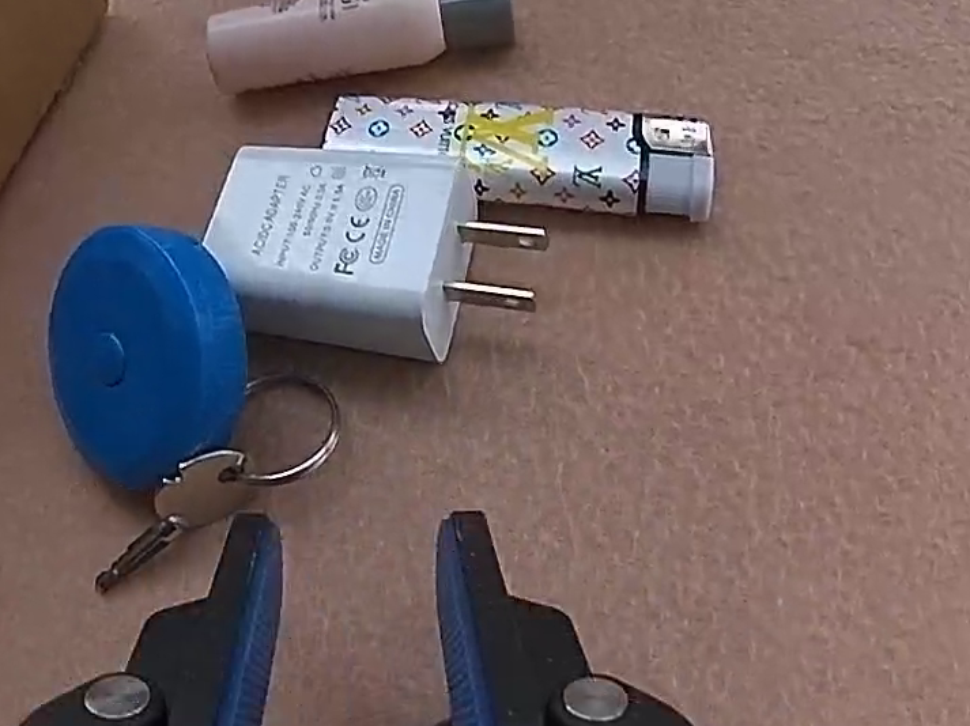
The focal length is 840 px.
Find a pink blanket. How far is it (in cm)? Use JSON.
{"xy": [902, 464], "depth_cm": 12.9}
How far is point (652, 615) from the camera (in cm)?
13.1
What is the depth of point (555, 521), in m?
0.14
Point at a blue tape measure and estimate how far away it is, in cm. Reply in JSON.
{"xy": [140, 362], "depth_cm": 14.7}
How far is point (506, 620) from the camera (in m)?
0.09
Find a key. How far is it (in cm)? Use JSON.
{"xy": [170, 517], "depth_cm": 15.2}
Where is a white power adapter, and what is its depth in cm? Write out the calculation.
Pixel: (357, 265)
Opposite edges: (357, 348), (390, 152)
Apparent span = √((390 - 357)² + (348 - 152)²) = 199 px
Actual span ≈ 3.7 cm
Distance from the camera = focal length · actual span / apparent span = 840 · 3.7 / 199 = 15.6 cm
